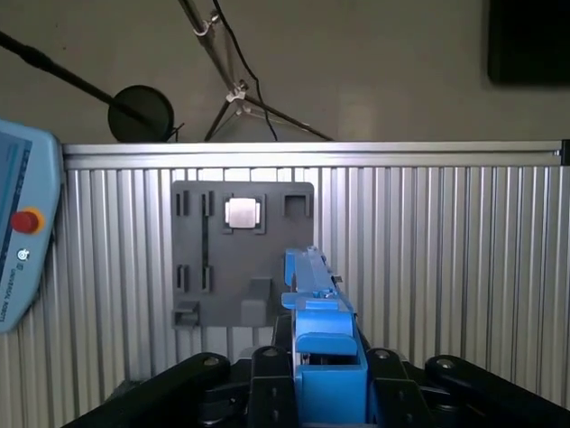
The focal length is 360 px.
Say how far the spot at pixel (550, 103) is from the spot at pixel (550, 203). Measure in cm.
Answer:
109
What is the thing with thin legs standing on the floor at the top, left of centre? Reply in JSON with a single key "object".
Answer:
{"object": "tripod stand"}
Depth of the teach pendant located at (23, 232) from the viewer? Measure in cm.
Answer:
47
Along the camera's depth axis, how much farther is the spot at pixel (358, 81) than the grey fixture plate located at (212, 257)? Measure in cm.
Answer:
81
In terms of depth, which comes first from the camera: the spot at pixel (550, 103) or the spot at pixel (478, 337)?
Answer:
spot at pixel (478, 337)
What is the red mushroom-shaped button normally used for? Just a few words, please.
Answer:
Emergency stopping the robot
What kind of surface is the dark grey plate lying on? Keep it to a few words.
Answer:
A ribbed, silvery metal tabletop
